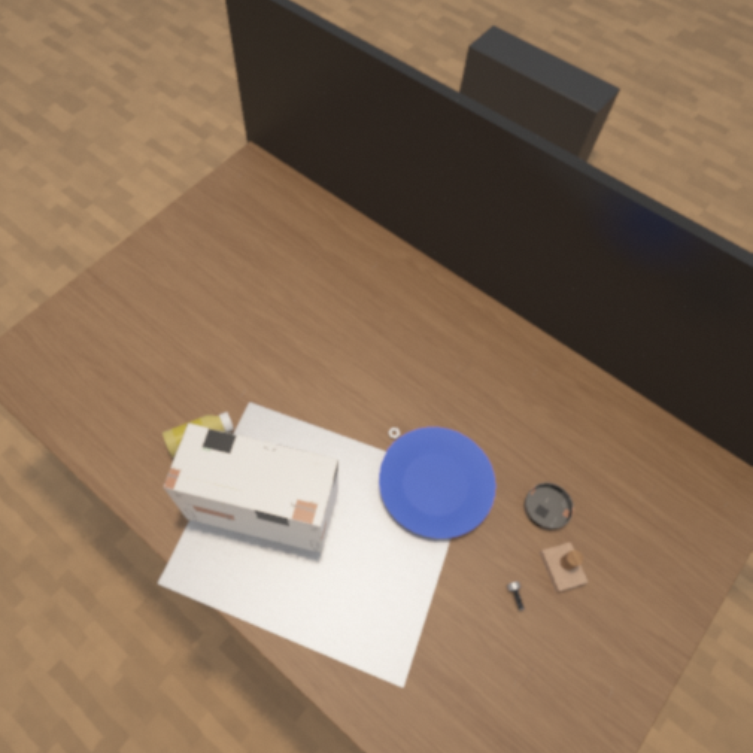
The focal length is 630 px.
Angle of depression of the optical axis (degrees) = 61
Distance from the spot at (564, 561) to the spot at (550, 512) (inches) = 3.5
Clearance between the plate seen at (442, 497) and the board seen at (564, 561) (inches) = 3.7
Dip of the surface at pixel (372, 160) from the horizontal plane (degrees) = 90
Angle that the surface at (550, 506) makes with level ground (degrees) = 0
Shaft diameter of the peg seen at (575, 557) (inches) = 0.9
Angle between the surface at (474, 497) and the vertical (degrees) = 65
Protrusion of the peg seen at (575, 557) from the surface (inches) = 1.3
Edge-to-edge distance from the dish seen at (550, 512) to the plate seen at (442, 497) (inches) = 1.9
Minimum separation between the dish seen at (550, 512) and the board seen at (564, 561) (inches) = 1.0
